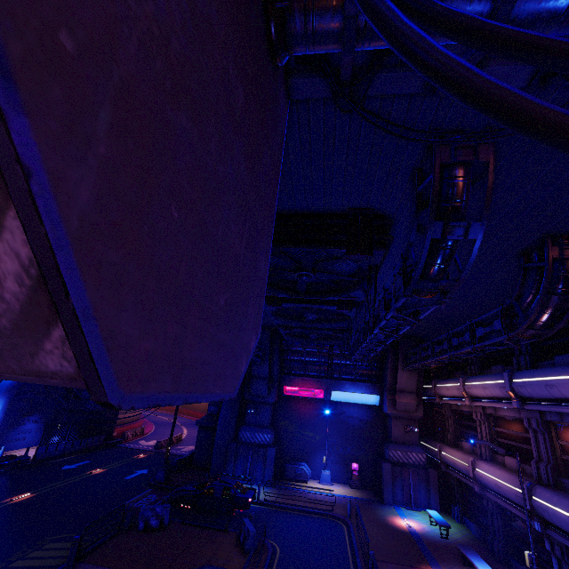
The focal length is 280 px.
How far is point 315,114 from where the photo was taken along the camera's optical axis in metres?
5.69

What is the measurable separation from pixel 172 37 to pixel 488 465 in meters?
21.6

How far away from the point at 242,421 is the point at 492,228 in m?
26.1

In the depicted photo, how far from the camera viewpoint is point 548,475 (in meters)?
12.3

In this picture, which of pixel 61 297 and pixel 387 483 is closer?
pixel 61 297

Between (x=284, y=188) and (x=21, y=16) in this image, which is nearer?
(x=21, y=16)

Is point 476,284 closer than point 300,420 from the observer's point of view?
Yes

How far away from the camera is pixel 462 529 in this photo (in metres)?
18.7

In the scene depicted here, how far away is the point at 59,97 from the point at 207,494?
71.9 feet

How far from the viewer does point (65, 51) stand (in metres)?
0.86

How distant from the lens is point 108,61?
103cm

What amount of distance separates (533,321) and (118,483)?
27.3m

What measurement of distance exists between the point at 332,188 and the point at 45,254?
24.8 ft

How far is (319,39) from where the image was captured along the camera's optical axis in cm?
339

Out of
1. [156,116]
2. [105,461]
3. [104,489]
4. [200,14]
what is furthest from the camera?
[105,461]

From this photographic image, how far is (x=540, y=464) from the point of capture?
12.6m

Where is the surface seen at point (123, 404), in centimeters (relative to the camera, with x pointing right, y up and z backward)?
(-67, -50, -119)

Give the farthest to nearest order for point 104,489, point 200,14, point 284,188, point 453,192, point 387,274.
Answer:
point 104,489
point 387,274
point 284,188
point 453,192
point 200,14

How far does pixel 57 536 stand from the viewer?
13758 millimetres

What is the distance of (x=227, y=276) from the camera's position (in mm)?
2342

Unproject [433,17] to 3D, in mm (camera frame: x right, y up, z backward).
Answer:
(1335, 2395, -2551)

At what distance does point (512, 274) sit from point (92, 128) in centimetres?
1436

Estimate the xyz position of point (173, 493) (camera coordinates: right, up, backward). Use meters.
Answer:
(-6.96, -13.17, -17.89)
